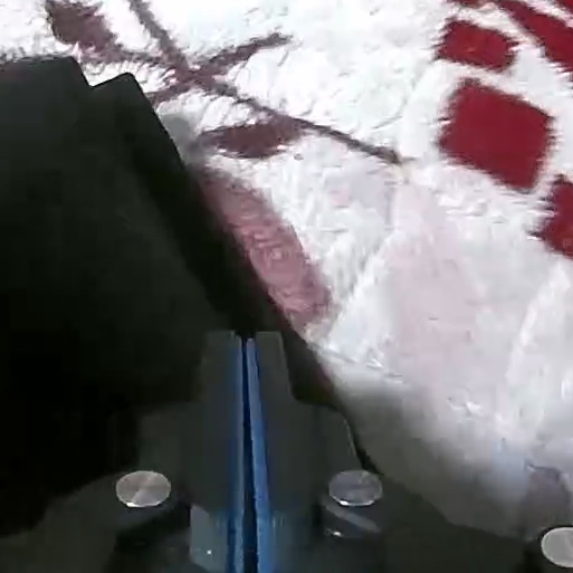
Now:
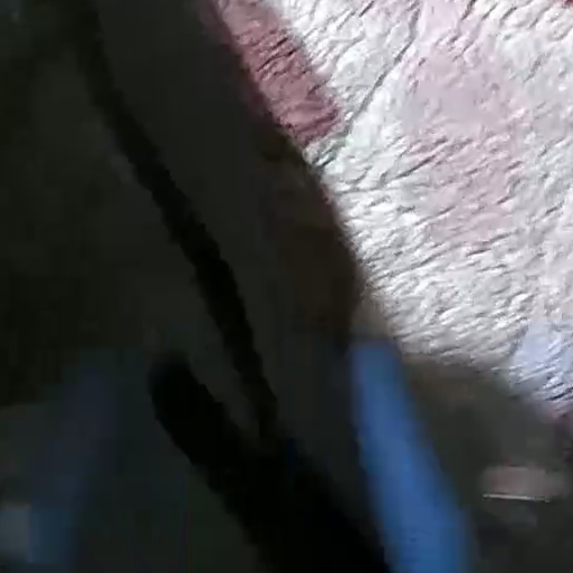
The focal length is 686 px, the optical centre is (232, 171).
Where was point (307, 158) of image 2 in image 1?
[306, 336]
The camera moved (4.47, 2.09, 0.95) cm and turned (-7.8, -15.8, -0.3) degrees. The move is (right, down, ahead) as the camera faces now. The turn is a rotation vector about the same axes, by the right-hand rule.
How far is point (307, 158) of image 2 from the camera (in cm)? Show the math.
Same point in image 1: (306, 336)
Lens distortion: small
Without the rotation = (306, 336) rotated by (7.8, 15.8, 0.3) degrees = (504, 248)
Parallax in x = 504 - 307 = 197 px
Pixels from centre = 504 - 232 = 272 px
Depth = (focal length * move right - pixels from centre * move ahead) / parallax = (686 * 4.47 - 272 * 0.95) / 197 = (3066.42 - 258.4) / 197 = 2808.02 / 197 = 14.3 cm
